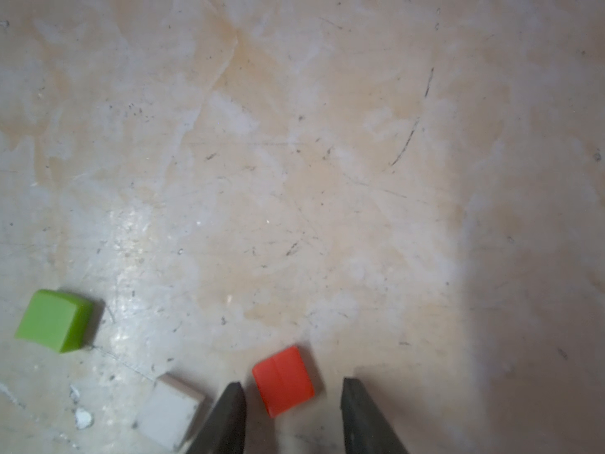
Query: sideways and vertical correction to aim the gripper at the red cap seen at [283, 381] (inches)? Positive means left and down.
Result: [0.1, -0.3]
